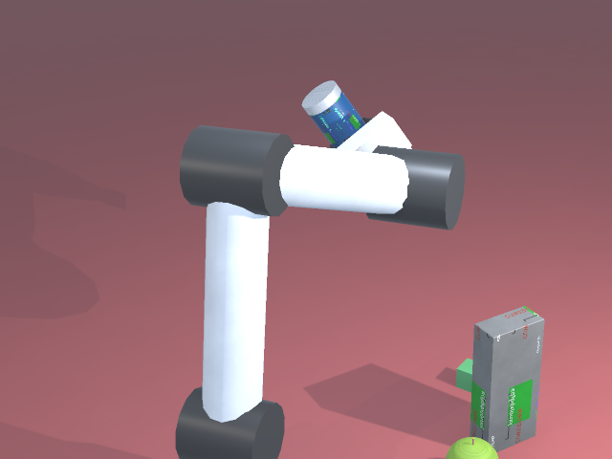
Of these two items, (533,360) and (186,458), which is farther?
(533,360)

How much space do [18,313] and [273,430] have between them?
70.7 cm

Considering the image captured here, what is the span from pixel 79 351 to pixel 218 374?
0.515 m

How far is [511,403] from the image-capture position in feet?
4.159

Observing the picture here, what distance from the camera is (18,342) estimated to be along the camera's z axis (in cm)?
160.3

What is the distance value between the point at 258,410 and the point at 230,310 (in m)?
0.136

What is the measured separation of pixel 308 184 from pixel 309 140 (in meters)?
1.292

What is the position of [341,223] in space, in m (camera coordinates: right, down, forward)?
(0.075, -0.013, 1.953)

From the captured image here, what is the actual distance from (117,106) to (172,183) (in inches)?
24.17

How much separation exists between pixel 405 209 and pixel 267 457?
1.170ft

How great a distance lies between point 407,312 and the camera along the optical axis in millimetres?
1631

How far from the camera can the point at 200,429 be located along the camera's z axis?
1.153 meters

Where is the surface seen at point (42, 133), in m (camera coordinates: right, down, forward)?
(-0.713, -0.260, 2.525)

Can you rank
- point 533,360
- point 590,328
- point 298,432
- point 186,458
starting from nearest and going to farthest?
point 186,458, point 533,360, point 298,432, point 590,328

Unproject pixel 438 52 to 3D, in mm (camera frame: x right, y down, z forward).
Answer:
(430, -575, 3028)

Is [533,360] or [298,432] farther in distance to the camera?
[298,432]

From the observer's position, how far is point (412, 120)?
97.68 inches

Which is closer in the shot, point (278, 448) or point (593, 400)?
point (278, 448)

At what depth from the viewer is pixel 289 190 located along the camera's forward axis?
1.102 meters

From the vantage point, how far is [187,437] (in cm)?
115.8

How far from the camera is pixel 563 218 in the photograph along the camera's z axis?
192.4cm

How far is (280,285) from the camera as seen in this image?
5.692 feet

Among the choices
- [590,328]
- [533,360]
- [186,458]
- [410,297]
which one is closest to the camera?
[186,458]
